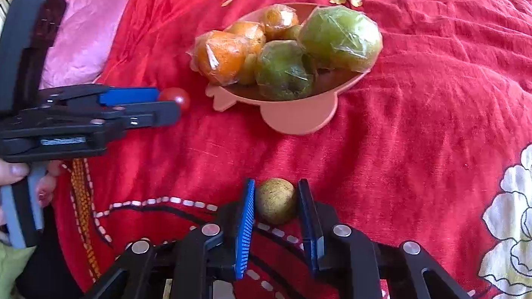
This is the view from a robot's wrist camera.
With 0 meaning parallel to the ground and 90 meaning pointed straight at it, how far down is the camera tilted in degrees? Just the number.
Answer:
55
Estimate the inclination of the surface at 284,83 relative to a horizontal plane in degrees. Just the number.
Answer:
69
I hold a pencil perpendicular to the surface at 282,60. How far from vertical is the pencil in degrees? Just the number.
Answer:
20
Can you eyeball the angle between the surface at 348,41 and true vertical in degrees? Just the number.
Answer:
40
